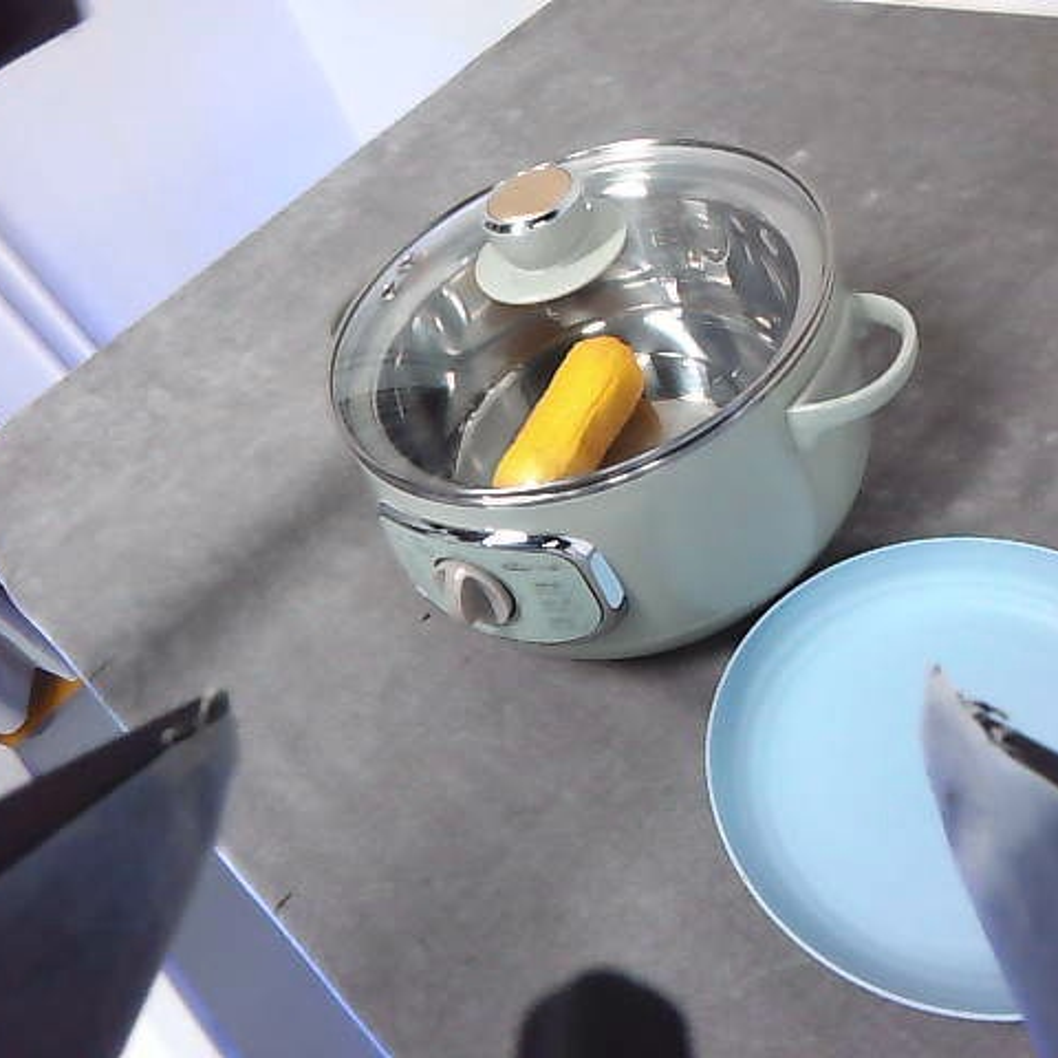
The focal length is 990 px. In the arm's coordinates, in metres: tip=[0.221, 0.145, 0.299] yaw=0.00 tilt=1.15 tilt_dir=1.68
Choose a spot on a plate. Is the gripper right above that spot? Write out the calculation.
Plate: at (818, 783)
Going straight down, the gripper lands: below the image
Offset right in the image ≈ 0.032 m
Offset up in the image ≈ 0.135 m
Image right, in the arm's axes = (cos(yaw), sin(yaw)) = (cos(0.00), sin(0.00)) = (1.000, 0.000)
Image up, in the arm's axes = (-sin(yaw), cos(yaw)) = (0.000, 1.000)
Move = offset right × image right + offset up × image up = 0.032 × (1.000, 0.000) + 0.135 × (0.000, 1.000) = (0.032, 0.135) m
Goal = tip + move = (0.221, 0.145) + (0.032, 0.135) = (0.253, 0.280) m
Length of the move = √(0.032² + 0.135²) = 0.139 m
Lined up (within 0.02 m)? 0.139 ≥ 0.02, so no
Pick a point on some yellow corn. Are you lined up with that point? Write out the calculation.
Yellow corn: at (587, 402)
Going straight down, the gripper lands: below the image
Offset right in the image ≈ -0.047 m
Offset up in the image ≈ 0.311 m
Image right, in the arm's axes = (cos(yaw), sin(yaw)) = (cos(0.00), sin(0.00)) = (1.000, 0.000)
Image up, in the arm's axes = (-sin(yaw), cos(yaw)) = (0.000, 1.000)
Move = offset right × image right + offset up × image up = -0.047 × (1.000, 0.000) + 0.311 × (0.000, 1.000) = (-0.047, 0.311) m
Goal = tip + move = (0.221, 0.145) + (-0.047, 0.311) = (0.174, 0.456) m
Length of the move = √((-0.047)² + 0.311²) = 0.315 m
Lined up (within 0.02 m)? 0.315 ≥ 0.02, so no
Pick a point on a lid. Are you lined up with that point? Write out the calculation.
Lid: at (682, 247)
Going straight down, the gripper lands: below the image
Offset right in the image ≈ 0.010 m
Offset up in the image ≈ 0.392 m
Image right, in the arm's axes = (cos(yaw), sin(yaw)) = (cos(0.00), sin(0.00)) = (1.000, 0.000)
Image up, in the arm's axes = (-sin(yaw), cos(yaw)) = (0.000, 1.000)
Move = offset right × image right + offset up × image up = 0.010 × (1.000, 0.000) + 0.392 × (0.000, 1.000) = (0.010, 0.392) m
Goal = tip + move = (0.221, 0.145) + (0.010, 0.392) = (0.231, 0.537) m
Length of the move = √(0.010² + 0.392²) = 0.392 m
Lined up (within 0.02 m)? 0.392 ≥ 0.02, so no
